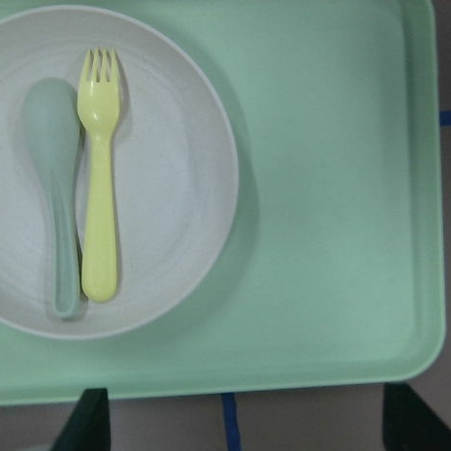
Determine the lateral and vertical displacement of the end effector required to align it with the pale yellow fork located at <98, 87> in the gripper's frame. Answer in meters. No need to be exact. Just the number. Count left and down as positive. (0.08, -0.13)
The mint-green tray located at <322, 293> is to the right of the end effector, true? yep
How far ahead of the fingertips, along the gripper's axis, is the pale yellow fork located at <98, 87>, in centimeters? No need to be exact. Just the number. 12
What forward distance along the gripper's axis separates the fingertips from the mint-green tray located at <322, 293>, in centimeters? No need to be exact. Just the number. 14
